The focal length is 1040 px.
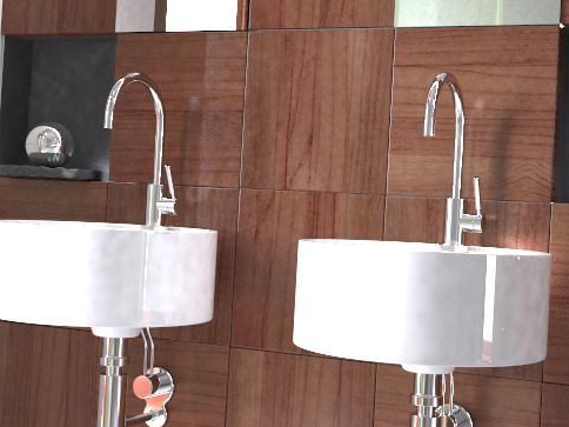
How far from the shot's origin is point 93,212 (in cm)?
226

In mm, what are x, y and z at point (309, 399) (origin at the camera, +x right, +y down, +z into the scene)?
(50, 359, 2027)

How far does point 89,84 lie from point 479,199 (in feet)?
3.38

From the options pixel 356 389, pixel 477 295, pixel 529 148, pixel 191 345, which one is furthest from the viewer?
pixel 191 345

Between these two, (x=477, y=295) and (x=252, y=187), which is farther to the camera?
(x=252, y=187)

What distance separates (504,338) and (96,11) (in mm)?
1209

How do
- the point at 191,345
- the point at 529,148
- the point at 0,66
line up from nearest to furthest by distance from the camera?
1. the point at 529,148
2. the point at 191,345
3. the point at 0,66

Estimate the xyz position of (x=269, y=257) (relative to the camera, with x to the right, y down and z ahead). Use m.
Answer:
(-0.03, 0.09, 2.07)

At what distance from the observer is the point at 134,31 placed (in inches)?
87.4

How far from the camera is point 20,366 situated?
7.68ft

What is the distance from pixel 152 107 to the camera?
2.20 m

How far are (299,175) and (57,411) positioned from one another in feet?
2.48

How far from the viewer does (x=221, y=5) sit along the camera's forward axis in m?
2.13

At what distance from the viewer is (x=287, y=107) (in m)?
2.06

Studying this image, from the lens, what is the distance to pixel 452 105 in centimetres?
191

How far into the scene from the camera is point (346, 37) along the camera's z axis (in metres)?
2.01

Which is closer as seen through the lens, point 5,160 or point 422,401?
point 422,401

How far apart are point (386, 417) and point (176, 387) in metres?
0.46

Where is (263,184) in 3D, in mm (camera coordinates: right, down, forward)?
(-40, -59, 2081)

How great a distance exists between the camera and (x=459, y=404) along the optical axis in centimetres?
189

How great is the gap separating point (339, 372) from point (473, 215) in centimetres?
41

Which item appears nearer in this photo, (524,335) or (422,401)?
(524,335)

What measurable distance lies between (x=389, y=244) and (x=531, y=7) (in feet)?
1.64
